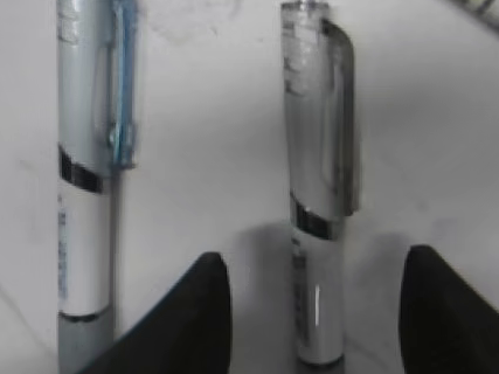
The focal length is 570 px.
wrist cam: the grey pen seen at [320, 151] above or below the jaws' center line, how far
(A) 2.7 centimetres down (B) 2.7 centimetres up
(B) 2.7 centimetres up
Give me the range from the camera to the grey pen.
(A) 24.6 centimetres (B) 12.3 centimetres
(B) 12.3 centimetres
